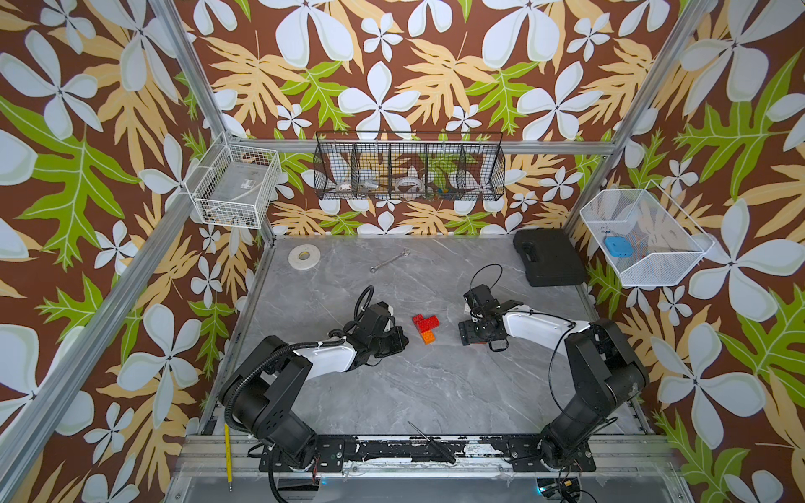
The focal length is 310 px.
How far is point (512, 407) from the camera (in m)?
0.834
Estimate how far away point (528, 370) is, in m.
0.896
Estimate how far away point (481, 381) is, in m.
0.876
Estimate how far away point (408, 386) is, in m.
0.869
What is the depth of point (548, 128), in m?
0.923
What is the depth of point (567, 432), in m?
0.613
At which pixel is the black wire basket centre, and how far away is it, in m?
(391, 165), 0.985 m
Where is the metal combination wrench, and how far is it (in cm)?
(404, 252), 119.4 cm
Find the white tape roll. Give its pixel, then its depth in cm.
(303, 256), 115.7 cm
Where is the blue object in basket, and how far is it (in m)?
(618, 247), 0.835 m
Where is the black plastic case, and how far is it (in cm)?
(550, 257), 109.6 cm
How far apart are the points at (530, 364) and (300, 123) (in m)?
0.983
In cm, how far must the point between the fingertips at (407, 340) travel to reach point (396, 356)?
5.9
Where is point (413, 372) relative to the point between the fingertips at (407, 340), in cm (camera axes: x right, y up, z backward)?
1.7, -8.8, 2.1
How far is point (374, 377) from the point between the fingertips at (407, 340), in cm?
14.1
